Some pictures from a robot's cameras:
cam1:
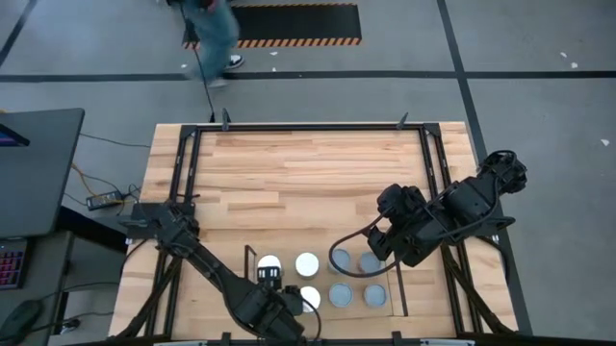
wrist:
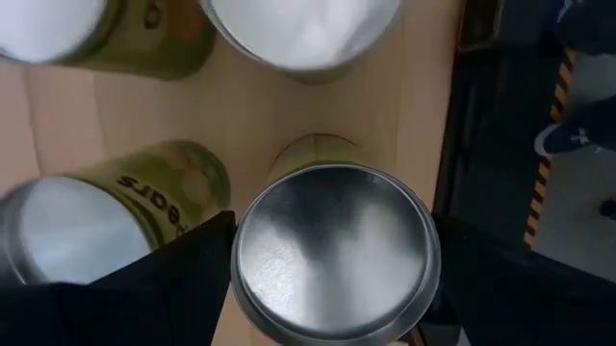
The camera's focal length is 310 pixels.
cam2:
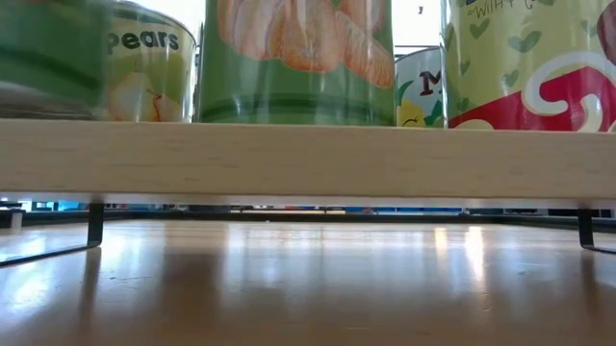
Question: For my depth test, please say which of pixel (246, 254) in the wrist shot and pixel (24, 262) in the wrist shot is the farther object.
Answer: pixel (24, 262) in the wrist shot

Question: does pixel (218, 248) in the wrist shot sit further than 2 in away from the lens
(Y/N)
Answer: Y

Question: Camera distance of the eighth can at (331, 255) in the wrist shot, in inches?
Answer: 4.0 in

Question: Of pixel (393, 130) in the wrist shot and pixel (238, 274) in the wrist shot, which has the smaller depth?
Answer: pixel (238, 274) in the wrist shot

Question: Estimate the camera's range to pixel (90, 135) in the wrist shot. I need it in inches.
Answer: 10.0 in

